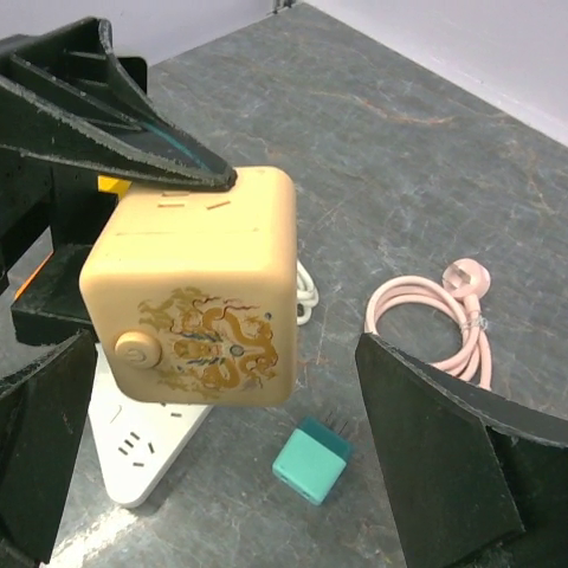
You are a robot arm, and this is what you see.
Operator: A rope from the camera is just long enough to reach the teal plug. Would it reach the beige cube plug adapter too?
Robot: yes
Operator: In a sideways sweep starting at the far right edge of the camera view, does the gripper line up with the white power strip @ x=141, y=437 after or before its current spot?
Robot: after
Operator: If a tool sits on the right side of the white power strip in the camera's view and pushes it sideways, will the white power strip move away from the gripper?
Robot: yes
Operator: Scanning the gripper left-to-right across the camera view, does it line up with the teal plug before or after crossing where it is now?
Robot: after
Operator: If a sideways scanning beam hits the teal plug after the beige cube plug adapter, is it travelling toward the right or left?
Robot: right
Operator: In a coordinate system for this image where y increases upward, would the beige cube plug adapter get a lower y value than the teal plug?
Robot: no
